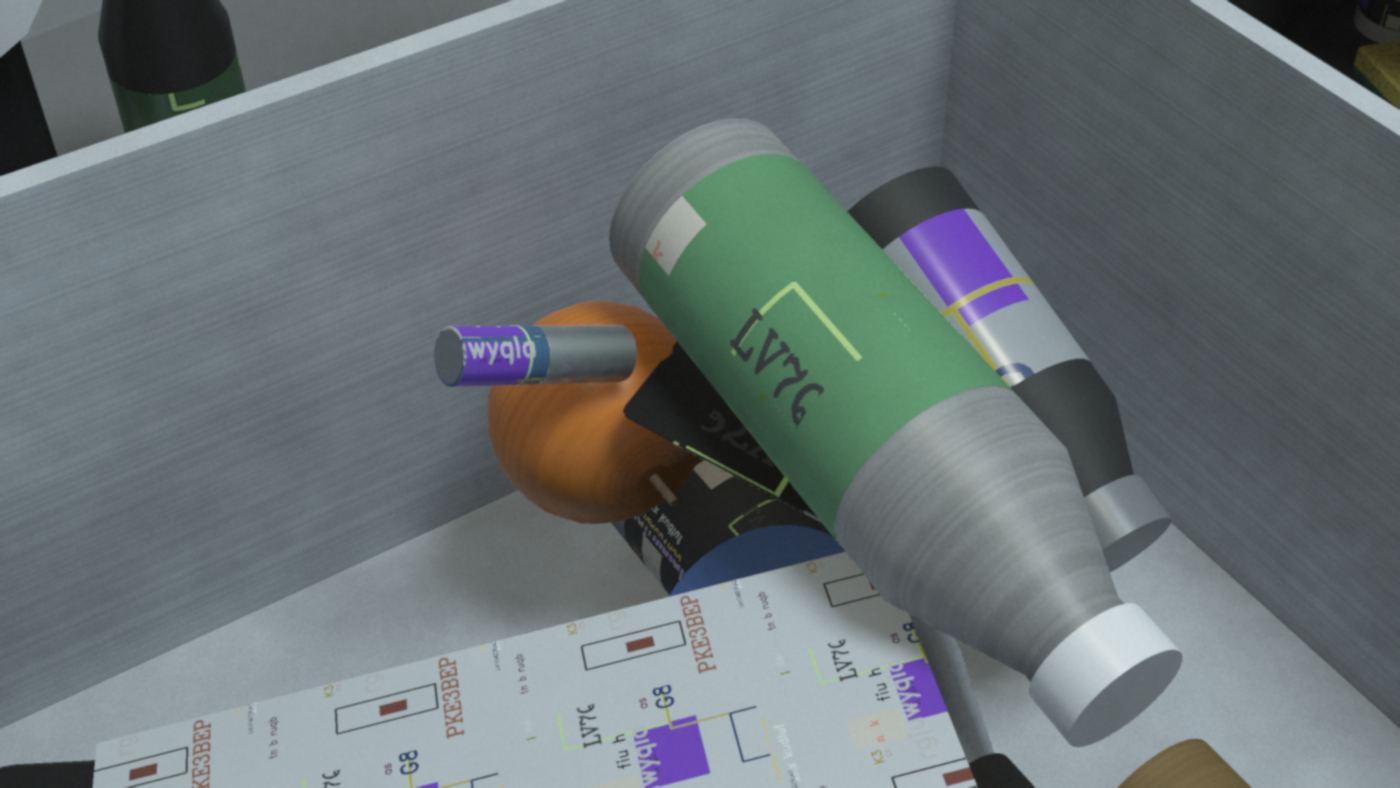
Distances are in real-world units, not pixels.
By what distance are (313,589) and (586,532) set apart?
8.3 centimetres

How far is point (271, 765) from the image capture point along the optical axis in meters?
0.408

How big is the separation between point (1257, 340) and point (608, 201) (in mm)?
182

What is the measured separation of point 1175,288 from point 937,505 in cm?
16.1

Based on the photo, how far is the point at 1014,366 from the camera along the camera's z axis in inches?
17.59

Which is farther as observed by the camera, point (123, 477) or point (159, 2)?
point (159, 2)

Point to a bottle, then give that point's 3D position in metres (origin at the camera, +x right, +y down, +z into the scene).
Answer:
[886, 421], at (0.040, 0.006, 0.392)

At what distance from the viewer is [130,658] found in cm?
51.7

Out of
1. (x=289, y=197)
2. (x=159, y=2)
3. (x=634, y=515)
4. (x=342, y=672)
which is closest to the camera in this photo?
(x=289, y=197)

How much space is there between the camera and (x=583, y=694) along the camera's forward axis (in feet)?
1.344

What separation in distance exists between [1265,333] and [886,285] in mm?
127

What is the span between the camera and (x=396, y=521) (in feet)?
1.787

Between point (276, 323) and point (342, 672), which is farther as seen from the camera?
point (342, 672)

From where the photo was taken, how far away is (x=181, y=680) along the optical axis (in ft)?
1.694

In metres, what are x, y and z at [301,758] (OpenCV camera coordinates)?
(-0.090, 0.082, 0.409)

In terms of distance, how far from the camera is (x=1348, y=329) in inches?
17.94

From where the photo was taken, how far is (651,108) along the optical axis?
50.1 centimetres

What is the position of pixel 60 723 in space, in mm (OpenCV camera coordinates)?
(-179, 92, 506)
